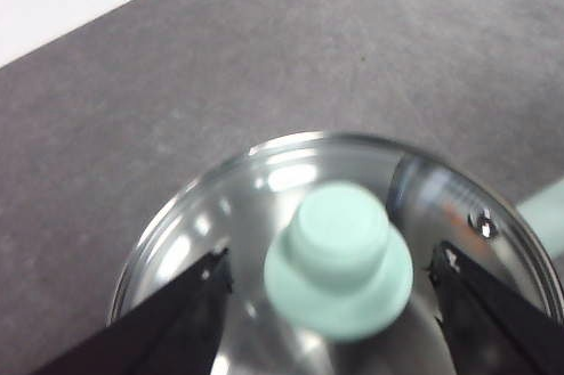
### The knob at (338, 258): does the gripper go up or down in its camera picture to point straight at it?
down

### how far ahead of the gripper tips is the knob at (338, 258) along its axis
0.7 in

